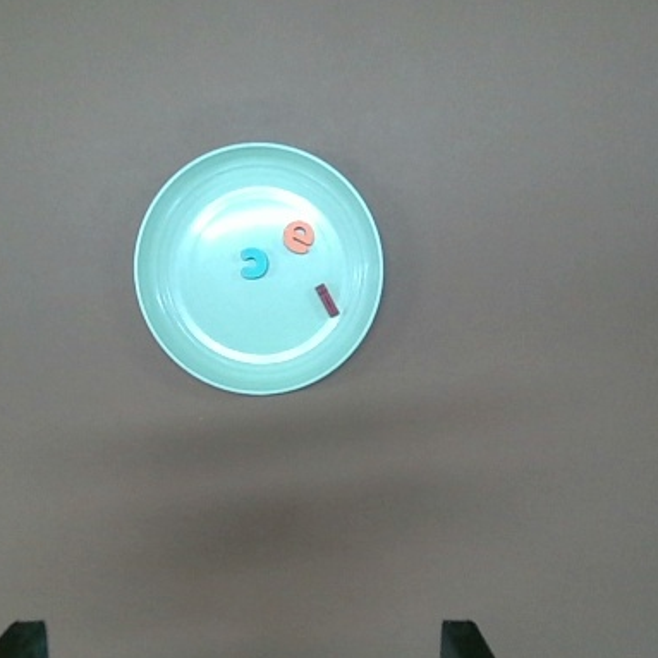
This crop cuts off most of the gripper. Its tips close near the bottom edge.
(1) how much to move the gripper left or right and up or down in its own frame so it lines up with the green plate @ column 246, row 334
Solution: Go 25 mm left and 69 mm up.
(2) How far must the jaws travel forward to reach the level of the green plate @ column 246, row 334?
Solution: Around 397 mm to go.
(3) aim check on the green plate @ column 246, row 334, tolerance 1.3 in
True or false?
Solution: False.
